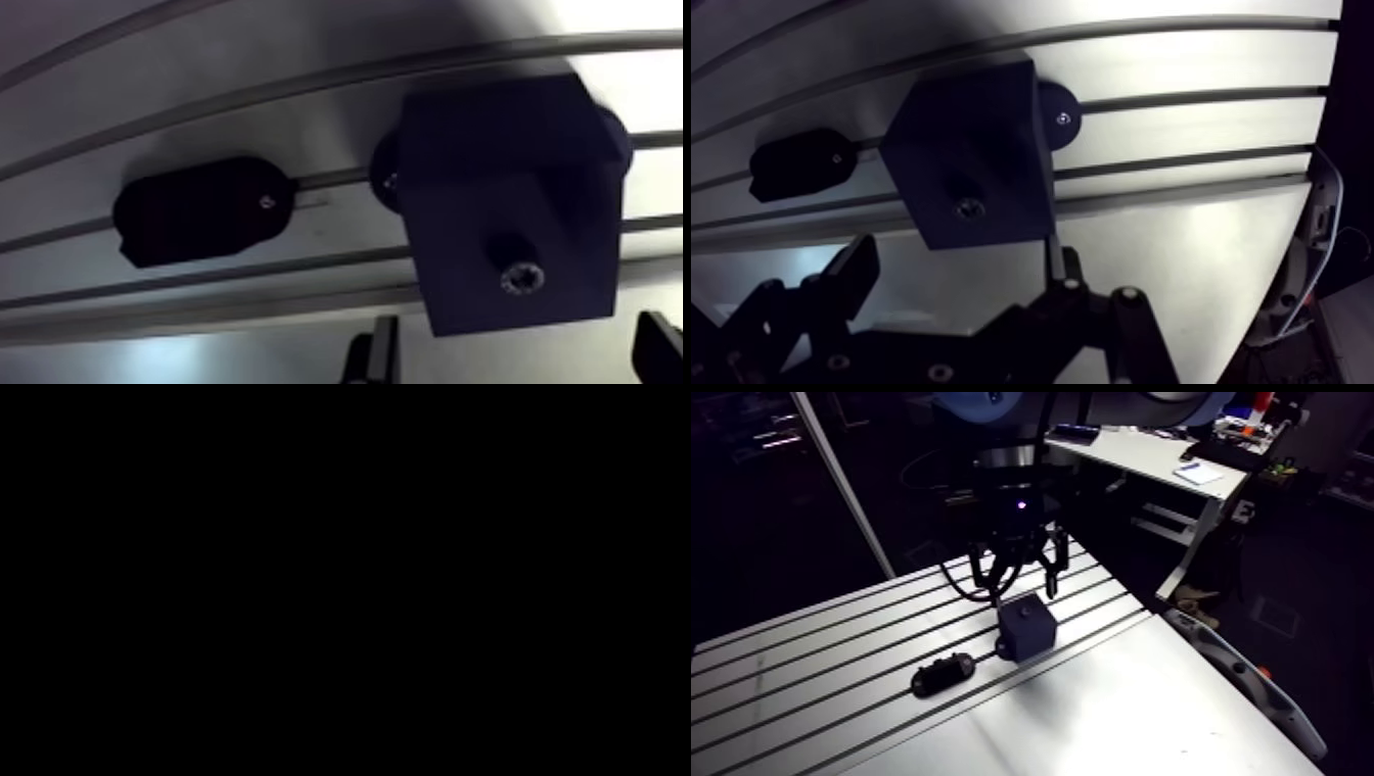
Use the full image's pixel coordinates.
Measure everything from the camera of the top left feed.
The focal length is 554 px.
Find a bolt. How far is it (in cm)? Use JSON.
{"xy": [521, 277], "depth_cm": 19.3}
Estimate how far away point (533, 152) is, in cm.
17.7
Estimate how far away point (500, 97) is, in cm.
20.8
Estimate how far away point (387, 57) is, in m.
0.213
